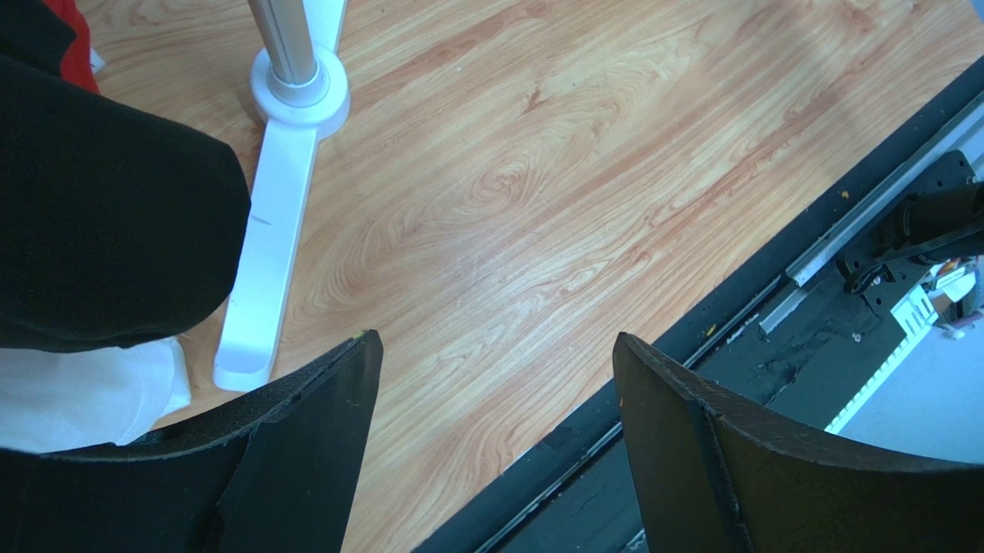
the black garment @ (x=124, y=197) camera distance: 11.9 cm.
the black garment @ (x=124, y=197) sideways correction: Left: 8.9 cm.
the white garment @ (x=87, y=398) lateral offset: Left: 14.6 cm.
